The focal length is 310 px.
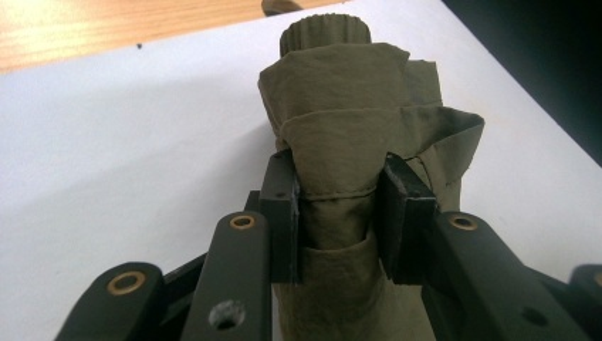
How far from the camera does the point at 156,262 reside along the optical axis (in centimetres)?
12.4

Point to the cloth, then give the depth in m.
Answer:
(334,192), 0.089 m

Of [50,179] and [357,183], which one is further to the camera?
[50,179]

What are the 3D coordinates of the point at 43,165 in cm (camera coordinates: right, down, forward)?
(-10.3, -0.2, 12.3)

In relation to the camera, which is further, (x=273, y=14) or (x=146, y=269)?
(x=273, y=14)

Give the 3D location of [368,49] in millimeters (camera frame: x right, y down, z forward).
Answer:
(21, -36, 92)

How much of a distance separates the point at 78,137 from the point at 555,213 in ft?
1.21

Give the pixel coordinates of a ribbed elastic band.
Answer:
(325, 33)

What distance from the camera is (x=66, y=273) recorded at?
0.11 metres

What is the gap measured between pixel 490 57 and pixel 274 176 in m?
0.42

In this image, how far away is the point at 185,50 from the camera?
0.18 meters

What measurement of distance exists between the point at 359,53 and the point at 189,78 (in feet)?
0.38

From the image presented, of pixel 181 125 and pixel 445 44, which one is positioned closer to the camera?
pixel 181 125

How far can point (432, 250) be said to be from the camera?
0.240ft

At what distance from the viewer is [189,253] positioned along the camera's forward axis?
13.1cm

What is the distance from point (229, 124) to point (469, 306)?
0.14 meters

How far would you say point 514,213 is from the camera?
25.3 cm

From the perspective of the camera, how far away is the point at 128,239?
4.87 inches

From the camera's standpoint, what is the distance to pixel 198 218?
0.459 feet
